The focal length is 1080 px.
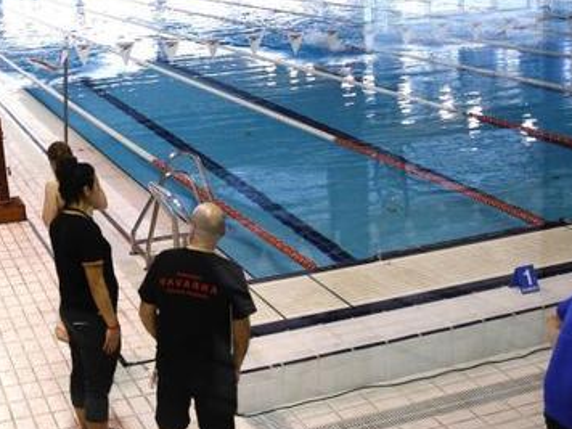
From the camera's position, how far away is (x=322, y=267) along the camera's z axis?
23.5ft

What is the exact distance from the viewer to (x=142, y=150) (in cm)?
1184

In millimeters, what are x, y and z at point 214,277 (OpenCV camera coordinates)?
(-256, 223, 3840)

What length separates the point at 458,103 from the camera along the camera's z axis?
44.3 ft

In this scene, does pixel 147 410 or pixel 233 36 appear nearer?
pixel 147 410

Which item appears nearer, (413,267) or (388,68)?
(413,267)

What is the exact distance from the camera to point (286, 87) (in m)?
15.3

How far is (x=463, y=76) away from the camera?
610 inches

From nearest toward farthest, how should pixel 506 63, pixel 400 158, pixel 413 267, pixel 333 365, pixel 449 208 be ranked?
pixel 333 365, pixel 413 267, pixel 449 208, pixel 400 158, pixel 506 63

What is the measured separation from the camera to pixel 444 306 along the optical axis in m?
6.02

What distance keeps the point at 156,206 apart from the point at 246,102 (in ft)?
25.7

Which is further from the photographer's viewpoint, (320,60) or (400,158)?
(320,60)

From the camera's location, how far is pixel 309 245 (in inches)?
318

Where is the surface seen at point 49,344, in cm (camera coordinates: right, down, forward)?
(-134, 74, 601)

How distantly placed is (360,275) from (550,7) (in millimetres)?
18626

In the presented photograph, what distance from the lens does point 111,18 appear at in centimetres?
2756

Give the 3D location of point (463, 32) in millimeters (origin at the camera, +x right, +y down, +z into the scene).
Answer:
(3240, -3338, 20255)

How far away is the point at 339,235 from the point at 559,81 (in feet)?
25.0

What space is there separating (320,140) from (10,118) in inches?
166

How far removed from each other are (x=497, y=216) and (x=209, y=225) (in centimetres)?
506

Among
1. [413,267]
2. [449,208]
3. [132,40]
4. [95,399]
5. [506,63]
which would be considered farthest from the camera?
[132,40]

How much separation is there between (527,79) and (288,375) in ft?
34.8

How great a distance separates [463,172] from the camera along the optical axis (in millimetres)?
9981
